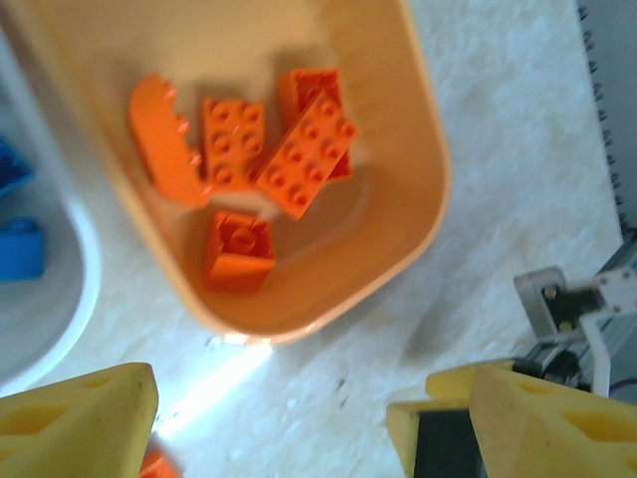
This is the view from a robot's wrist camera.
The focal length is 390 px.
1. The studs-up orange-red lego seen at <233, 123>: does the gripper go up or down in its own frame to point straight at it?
up
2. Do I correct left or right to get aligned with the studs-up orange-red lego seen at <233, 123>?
left
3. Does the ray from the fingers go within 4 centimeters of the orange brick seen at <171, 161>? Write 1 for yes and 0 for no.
0
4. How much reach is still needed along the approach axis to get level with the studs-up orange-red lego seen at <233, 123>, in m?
0.141
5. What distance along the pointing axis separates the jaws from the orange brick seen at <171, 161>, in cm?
11.0
